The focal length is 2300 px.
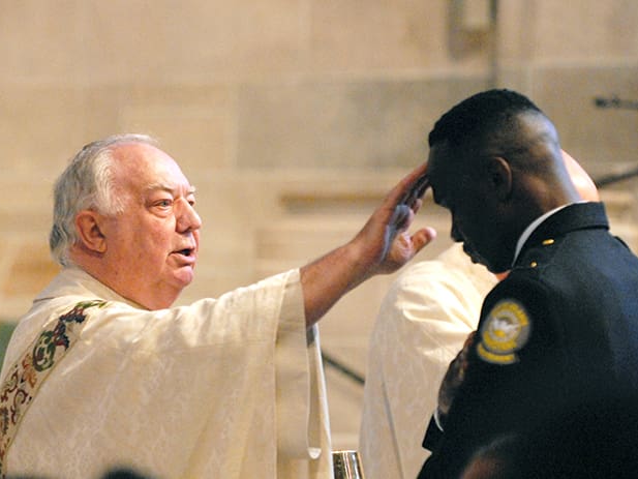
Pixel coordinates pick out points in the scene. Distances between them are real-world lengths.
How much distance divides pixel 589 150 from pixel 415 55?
133 cm

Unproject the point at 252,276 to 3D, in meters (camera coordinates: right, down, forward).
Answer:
(-0.39, 0.22, 13.63)

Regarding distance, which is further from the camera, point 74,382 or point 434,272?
point 434,272

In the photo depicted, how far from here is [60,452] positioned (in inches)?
194

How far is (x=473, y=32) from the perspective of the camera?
13849mm

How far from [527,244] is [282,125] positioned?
10.1 m

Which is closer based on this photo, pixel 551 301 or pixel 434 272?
pixel 551 301

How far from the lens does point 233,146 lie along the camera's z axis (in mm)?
14275

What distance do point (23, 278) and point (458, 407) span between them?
439 inches

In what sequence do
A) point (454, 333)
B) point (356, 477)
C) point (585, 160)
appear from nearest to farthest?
point (356, 477)
point (454, 333)
point (585, 160)

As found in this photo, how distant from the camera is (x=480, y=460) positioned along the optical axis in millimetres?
1605

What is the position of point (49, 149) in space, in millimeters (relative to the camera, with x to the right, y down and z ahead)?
(-1724, -575, 14693)

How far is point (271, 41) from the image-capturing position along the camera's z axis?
14345 millimetres

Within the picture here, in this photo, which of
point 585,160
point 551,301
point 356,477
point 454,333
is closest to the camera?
point 551,301

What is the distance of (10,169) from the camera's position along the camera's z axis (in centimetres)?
1480

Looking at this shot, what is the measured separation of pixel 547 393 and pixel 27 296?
11.2 m

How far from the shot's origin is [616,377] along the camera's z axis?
3.82 meters

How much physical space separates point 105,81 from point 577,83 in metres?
3.12

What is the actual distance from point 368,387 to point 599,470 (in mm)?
5630

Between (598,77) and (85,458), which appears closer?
(85,458)

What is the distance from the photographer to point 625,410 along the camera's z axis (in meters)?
1.60

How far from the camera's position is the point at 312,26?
14.2m

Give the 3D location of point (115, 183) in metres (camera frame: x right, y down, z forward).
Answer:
(-0.49, -0.13, 5.54)
